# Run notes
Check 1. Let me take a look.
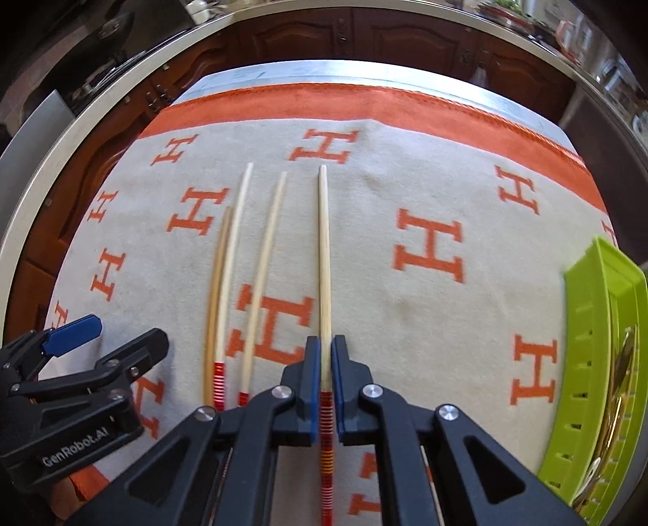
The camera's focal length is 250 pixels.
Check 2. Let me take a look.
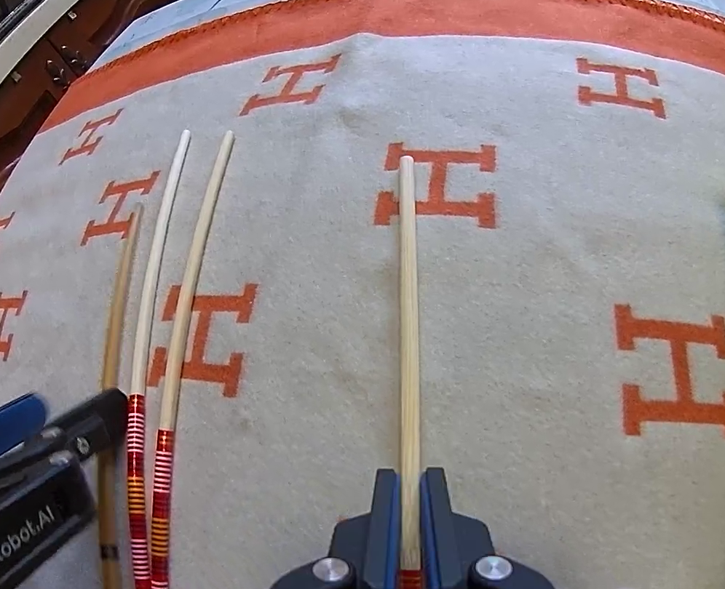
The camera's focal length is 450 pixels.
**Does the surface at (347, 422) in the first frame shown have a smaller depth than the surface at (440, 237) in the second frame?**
yep

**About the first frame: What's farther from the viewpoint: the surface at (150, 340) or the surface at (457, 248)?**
the surface at (457, 248)

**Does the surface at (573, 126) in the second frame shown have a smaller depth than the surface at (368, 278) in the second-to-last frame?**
nope

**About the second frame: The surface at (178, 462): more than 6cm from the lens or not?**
yep

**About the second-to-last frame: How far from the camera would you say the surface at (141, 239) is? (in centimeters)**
approx. 16.9cm

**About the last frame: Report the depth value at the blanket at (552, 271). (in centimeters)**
approx. 14.4cm

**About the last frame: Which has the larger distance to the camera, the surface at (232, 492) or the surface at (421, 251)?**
the surface at (421, 251)

